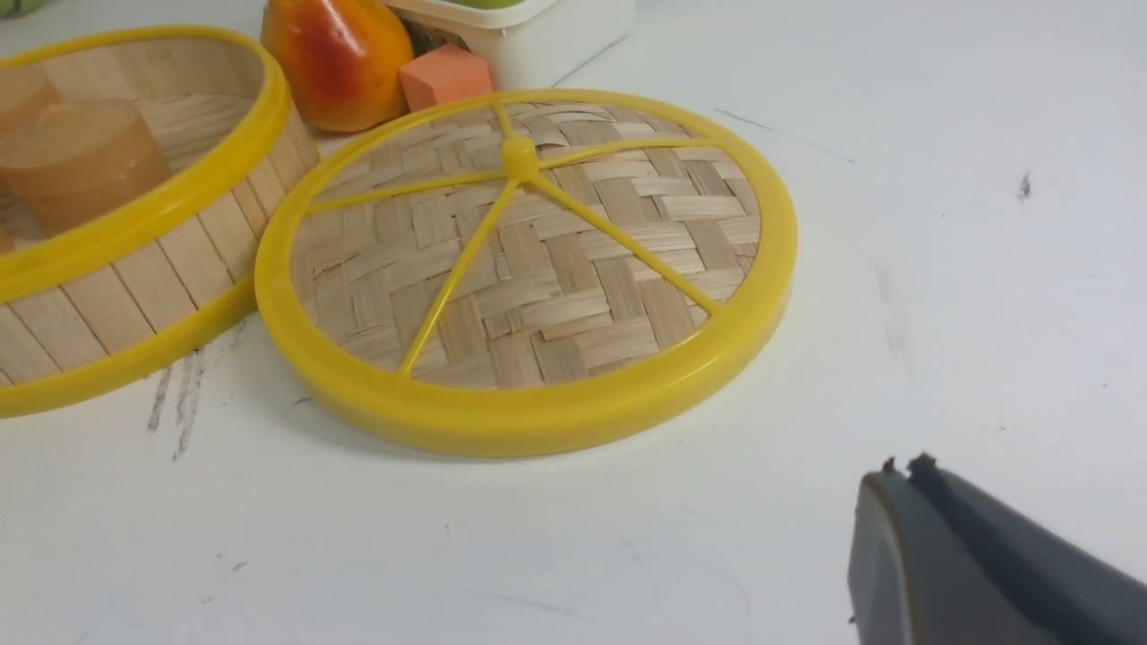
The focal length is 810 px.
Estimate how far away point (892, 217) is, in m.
0.34
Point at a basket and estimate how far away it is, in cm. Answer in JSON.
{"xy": [135, 270], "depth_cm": 31.9}
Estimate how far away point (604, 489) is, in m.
0.27
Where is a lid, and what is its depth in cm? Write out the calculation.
Position in the image: (529, 270)
Edges: (266, 328), (795, 217)
Size in pixels = √((795 − 266)² + (328 − 217)²) = 541 px
Real size ≈ 20.8 cm
Distance from the camera = focal length × real size / size in pixels = 810 × 20.8 / 541 = 31.1 cm
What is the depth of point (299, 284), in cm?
31.8
